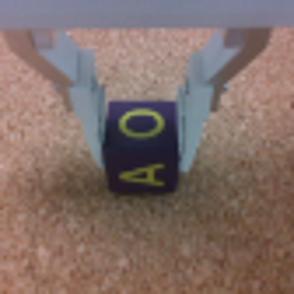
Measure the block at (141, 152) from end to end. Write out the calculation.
Actual size: about 4.6 cm
Edges: (141, 103), (141, 190)
Size in the image = 190 - 103 = 87 px
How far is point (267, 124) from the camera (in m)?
0.22
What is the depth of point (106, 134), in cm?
17.4
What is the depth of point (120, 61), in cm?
26.8
